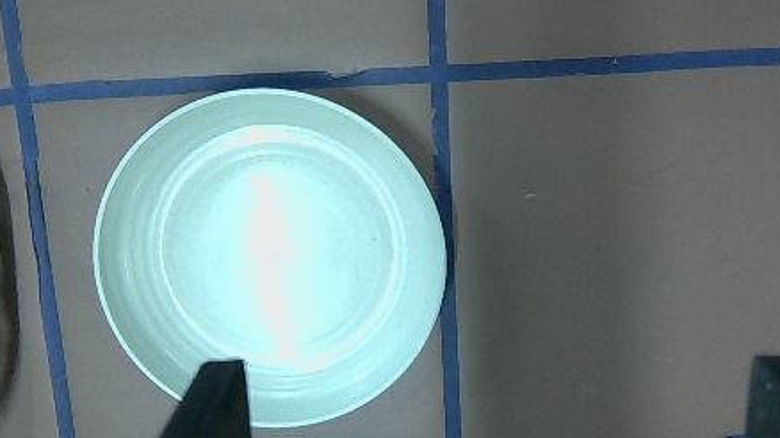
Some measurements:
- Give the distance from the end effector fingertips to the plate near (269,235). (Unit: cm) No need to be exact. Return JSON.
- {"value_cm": 34}
